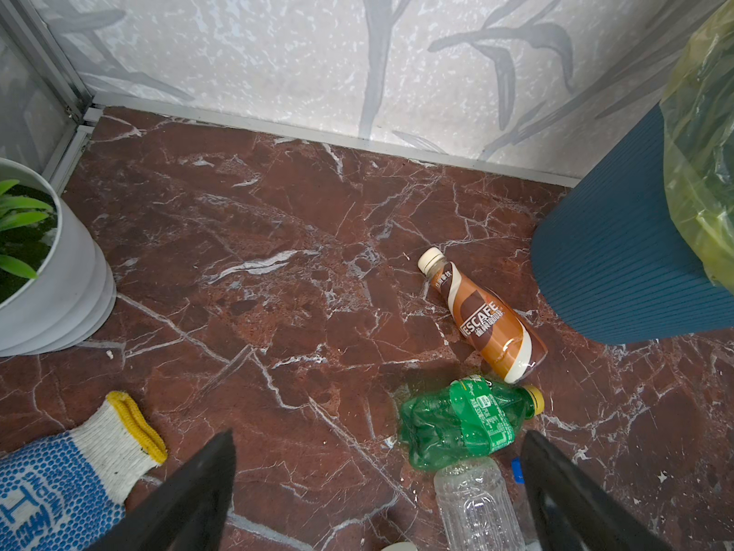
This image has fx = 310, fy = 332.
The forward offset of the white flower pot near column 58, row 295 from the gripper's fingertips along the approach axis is 133 mm.
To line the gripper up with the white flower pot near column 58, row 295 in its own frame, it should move 227 mm left and 24 mm down.
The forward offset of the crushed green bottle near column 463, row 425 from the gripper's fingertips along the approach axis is 144 mm.
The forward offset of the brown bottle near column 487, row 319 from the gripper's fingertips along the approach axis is 212 mm.
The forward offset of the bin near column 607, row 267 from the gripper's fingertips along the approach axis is 235 mm.
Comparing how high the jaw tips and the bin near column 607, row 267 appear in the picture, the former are lower.
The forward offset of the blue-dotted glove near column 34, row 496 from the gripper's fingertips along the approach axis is 83 mm.
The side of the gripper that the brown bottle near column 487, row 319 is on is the right.
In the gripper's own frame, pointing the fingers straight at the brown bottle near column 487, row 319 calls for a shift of 121 mm right and 101 mm down.
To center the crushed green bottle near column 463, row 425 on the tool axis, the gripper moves 86 mm right and 169 mm down.
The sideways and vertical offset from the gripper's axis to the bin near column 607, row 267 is 250 mm right and 54 mm down.
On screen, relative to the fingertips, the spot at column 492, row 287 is higher.
